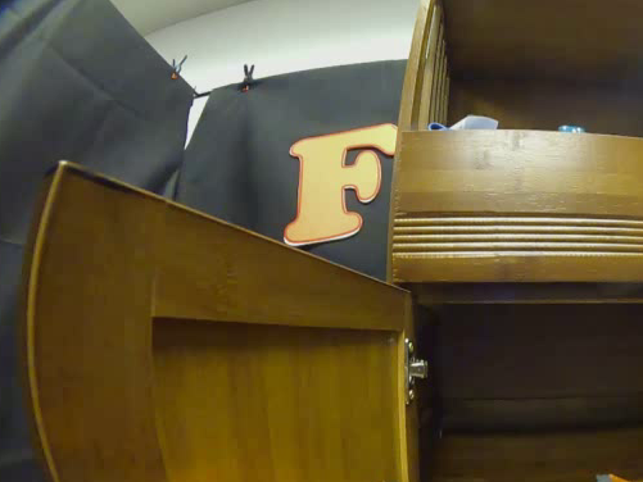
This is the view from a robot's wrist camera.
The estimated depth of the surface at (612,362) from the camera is 0.51 meters.
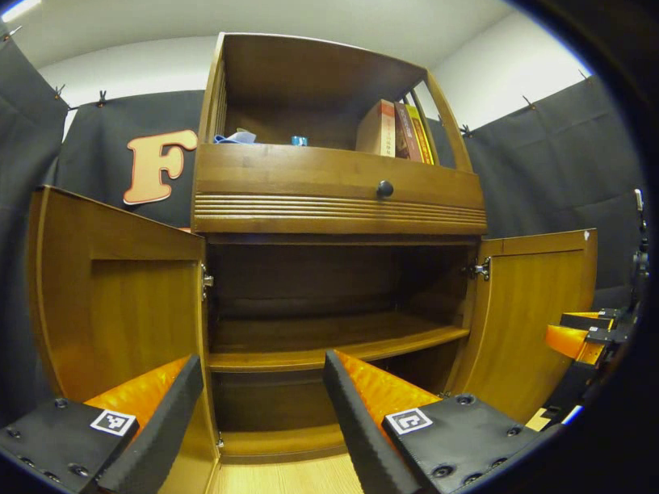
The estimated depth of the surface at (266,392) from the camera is 0.62 meters.
